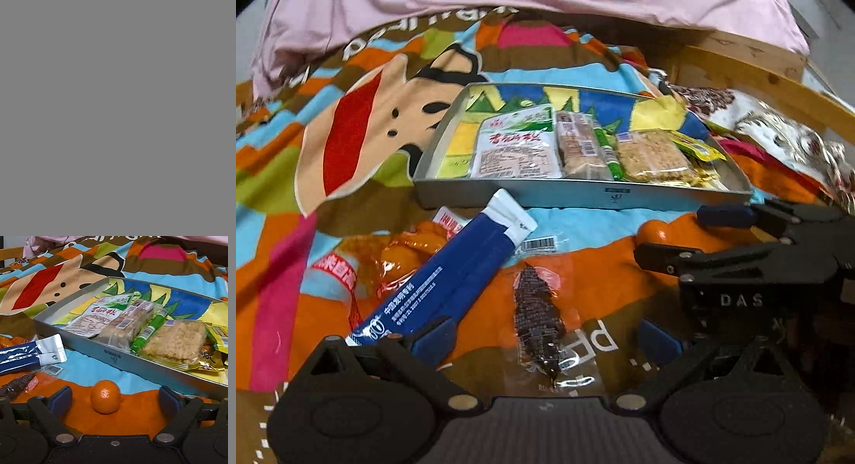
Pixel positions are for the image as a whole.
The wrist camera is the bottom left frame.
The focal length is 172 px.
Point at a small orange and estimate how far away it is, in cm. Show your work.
Position in the image: (105, 397)
Endpoints: (90, 397), (121, 397)
Size in the image = 121 − 90 = 31 px
Physical size ≈ 3.0 cm
Distance from the camera = focal length × physical size / size in the image = 172 × 3.0 / 31 = 16.6 cm
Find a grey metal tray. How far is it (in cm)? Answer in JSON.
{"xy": [136, 363], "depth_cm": 19.3}
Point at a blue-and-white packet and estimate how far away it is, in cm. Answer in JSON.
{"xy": [8, 355], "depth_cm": 20.3}
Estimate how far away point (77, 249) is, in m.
0.512
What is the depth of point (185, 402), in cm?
9.6
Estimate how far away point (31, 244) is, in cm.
67.2
